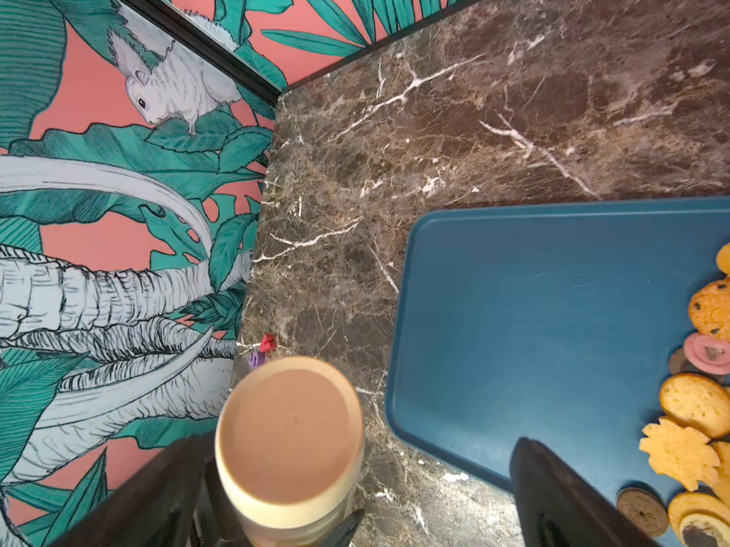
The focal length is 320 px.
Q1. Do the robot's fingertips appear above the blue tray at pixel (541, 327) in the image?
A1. No.

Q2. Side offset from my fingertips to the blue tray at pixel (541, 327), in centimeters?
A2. Right by 18.5 centimeters.

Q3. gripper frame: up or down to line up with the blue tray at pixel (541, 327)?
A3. Down.

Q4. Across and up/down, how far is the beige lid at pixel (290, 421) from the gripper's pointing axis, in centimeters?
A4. Left by 3.6 centimeters, down by 6.1 centimeters.

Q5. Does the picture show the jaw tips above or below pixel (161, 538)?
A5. Above.

